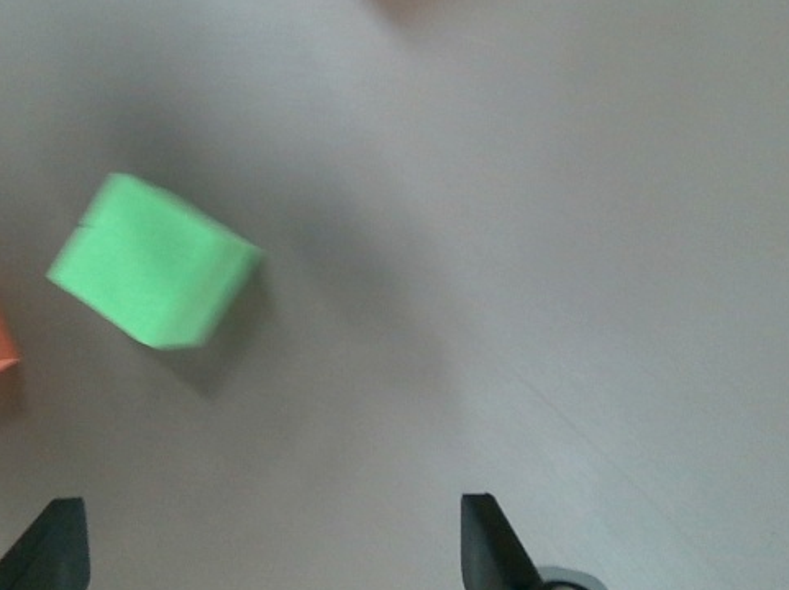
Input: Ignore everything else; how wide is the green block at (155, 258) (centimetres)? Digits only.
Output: 6.4
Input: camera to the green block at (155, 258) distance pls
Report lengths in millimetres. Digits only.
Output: 288
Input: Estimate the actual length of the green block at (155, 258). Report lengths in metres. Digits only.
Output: 0.090
